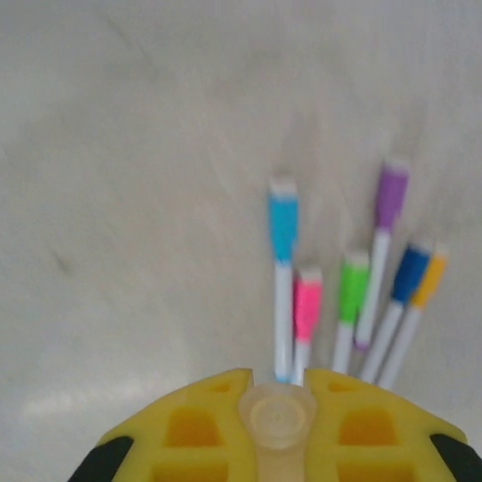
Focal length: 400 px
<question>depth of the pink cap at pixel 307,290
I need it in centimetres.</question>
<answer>21.0 centimetres</answer>
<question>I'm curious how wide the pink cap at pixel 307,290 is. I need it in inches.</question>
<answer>0.6 inches</answer>
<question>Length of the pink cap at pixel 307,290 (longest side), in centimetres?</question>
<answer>4.2 centimetres</answer>
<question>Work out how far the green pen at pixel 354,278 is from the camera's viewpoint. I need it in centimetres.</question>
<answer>21.8 centimetres</answer>
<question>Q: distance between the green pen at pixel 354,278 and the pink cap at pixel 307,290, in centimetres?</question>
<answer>2.9 centimetres</answer>
